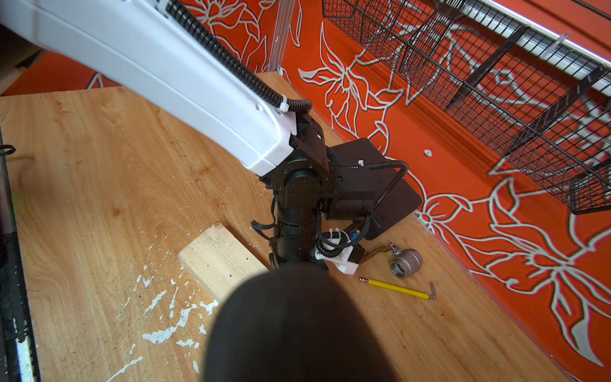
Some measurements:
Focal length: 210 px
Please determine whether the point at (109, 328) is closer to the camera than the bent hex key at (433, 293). Yes
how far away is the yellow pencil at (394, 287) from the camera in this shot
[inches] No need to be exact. 18in
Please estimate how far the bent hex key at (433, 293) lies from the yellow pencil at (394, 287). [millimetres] 103mm
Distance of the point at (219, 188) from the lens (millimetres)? 467mm
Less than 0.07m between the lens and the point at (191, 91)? No
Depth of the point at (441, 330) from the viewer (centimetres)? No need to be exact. 43cm
